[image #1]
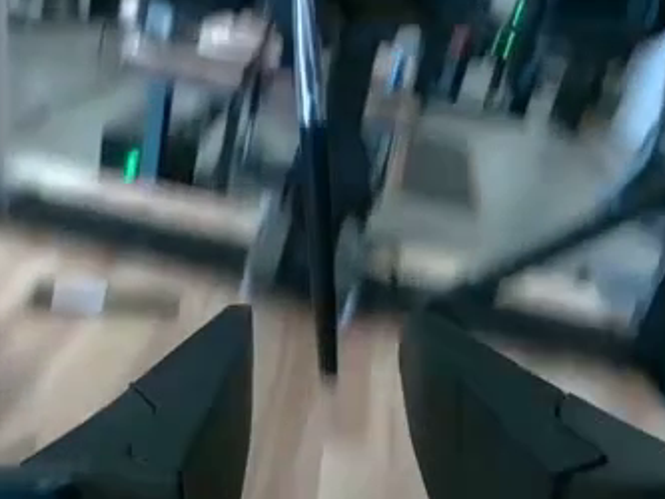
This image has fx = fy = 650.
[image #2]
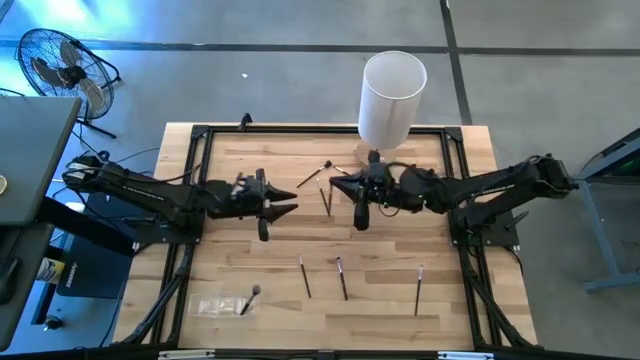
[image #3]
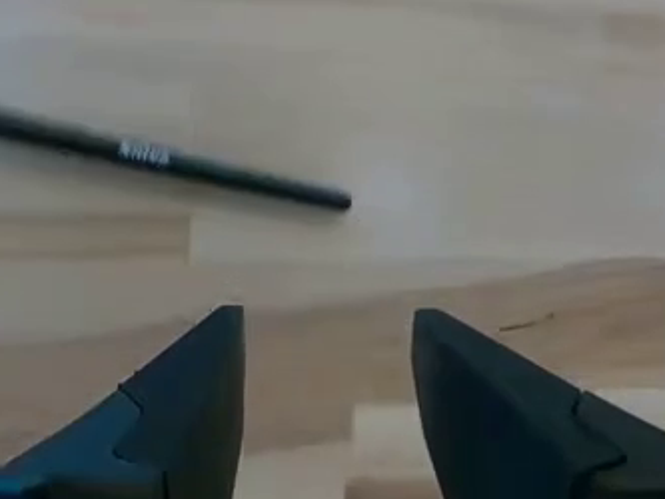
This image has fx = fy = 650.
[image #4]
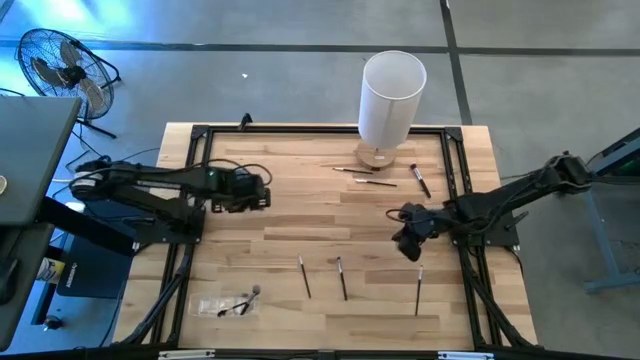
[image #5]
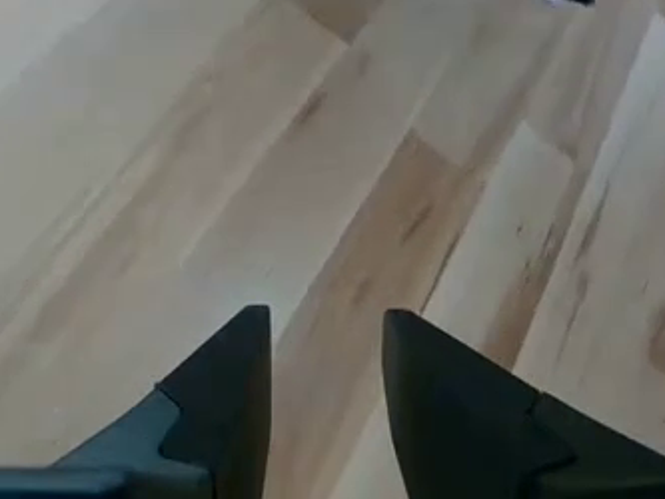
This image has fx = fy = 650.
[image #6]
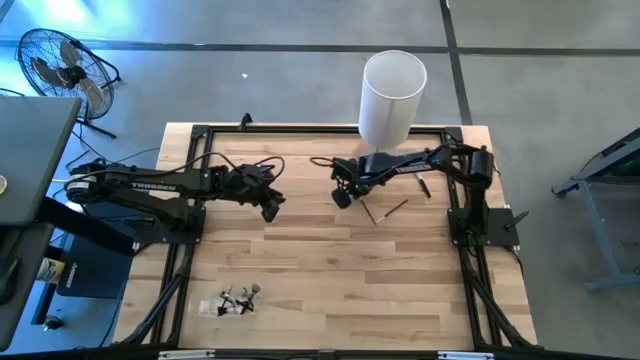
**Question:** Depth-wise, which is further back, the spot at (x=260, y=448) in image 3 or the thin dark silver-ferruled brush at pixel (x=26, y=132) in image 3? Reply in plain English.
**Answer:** I think the spot at (x=260, y=448) in image 3.

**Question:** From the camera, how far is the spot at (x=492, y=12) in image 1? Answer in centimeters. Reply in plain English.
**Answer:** Close to 20.8 centimetres.

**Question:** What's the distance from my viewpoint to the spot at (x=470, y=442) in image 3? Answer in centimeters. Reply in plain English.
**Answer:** Its depth is about 8.5 centimetres.

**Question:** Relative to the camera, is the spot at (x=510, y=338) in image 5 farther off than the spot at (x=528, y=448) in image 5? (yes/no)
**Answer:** yes

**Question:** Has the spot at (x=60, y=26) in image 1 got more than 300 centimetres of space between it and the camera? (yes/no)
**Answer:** yes

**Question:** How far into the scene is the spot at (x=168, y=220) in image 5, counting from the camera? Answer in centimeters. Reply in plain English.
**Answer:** Roughly 23.3 centimetres from the viewpoint.

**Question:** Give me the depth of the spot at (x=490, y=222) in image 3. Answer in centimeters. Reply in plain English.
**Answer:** About 18.6 centimetres.

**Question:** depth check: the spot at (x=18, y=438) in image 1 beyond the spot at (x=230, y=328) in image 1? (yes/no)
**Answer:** yes

